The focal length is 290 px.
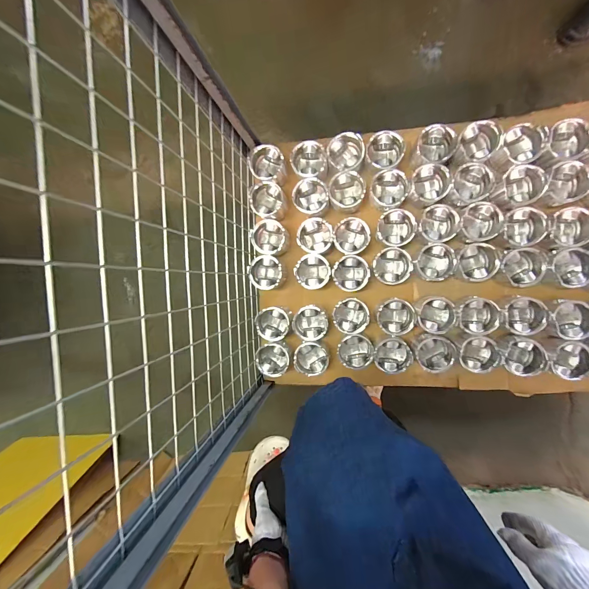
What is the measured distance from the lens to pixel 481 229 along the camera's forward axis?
2.421 feet

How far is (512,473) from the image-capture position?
3.282 ft

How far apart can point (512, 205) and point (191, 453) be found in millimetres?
861

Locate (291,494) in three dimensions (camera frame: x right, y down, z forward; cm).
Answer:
(-0.5, 30.5, 44.7)

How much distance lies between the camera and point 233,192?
70.1 cm

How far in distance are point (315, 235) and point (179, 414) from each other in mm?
543

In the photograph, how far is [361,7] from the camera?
105.5cm

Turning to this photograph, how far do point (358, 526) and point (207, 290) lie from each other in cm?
42.5

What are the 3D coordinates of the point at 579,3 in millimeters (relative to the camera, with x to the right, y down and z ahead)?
(781, -797, 803)

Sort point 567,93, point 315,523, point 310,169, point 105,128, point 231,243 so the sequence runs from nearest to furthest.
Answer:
point 105,128
point 315,523
point 231,243
point 310,169
point 567,93

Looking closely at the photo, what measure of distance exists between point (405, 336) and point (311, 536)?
1.760 feet

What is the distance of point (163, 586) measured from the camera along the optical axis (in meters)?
0.67

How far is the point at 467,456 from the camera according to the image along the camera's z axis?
3.475 ft

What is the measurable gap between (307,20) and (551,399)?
1596 mm

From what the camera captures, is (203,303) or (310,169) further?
(310,169)

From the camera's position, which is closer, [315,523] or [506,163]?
[315,523]

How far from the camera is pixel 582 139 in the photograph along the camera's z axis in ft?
2.19

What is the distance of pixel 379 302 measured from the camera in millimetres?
831

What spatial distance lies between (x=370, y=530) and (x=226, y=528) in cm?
67.8

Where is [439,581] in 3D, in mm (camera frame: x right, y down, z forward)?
(165, 329, 336)

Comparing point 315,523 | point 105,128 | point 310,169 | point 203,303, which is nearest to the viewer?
point 105,128

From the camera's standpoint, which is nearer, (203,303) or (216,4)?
(203,303)

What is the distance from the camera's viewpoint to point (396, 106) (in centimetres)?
96.4
